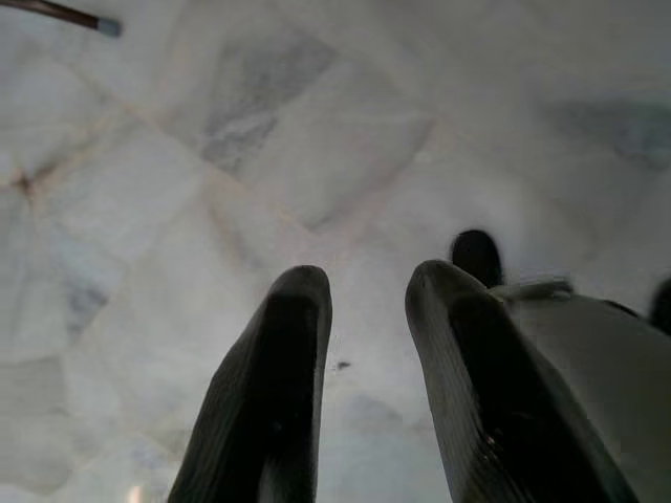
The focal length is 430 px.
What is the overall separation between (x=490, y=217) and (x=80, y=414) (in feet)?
2.643

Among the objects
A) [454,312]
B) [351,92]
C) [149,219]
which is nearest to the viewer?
[454,312]

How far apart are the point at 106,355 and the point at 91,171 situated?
1.094ft

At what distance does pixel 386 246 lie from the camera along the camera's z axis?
64.6cm

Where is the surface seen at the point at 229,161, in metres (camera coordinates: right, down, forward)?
(-0.177, -0.144, 0.691)

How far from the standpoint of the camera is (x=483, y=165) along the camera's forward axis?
61.3cm

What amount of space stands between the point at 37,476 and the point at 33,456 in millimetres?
40

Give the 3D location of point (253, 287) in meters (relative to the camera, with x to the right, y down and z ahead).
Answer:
(-0.139, 0.060, 0.694)

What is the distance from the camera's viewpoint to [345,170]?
0.654m

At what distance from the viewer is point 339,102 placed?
2.135 ft

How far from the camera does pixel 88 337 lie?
30.60 inches

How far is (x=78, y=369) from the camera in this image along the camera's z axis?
78.9 cm

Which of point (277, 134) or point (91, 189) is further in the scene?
point (91, 189)

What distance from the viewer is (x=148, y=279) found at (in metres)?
0.736

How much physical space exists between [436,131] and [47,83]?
0.725m

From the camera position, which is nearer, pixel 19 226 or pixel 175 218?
pixel 175 218

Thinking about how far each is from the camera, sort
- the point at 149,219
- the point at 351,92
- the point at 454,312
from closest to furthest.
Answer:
the point at 454,312 < the point at 351,92 < the point at 149,219

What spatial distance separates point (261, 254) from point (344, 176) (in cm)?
18.0

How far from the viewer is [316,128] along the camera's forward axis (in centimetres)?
66.0

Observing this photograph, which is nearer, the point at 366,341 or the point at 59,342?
the point at 366,341

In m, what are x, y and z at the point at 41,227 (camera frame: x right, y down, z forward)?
(-0.555, -0.043, 0.795)

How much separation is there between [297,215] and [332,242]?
0.233ft

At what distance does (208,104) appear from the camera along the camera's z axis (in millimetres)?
695
